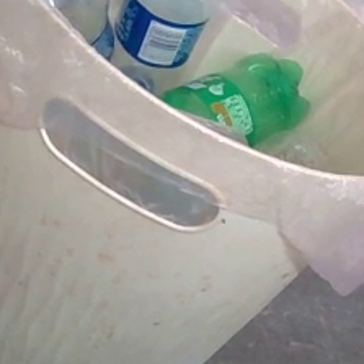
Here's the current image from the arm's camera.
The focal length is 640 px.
Which is the closer of the two, the surface at (72, 69) or the surface at (343, 74)? Tell me briefly. -> the surface at (72, 69)
Give me the range from the camera to the surface at (218, 203). Roughly is fine. Tell me briefly. -> It's 28 centimeters away.
Compute the depth of the surface at (38, 206) in camera coordinates. Roughly is fine. Tell me briefly. -> Depth: 32 centimeters.
Any idea how far the surface at (361, 356) is from the surface at (345, 107)? Roughly is fine. Tell me briefly. -> roughly 33 centimeters
Is the distance from the camera to the surface at (273, 226) greater than the distance to the surface at (361, 356)? -> No
How far is the surface at (218, 203) located from the surface at (343, 74)? Roughly is fine. Tell me briefly. -> Roughly 21 centimeters in a straight line.
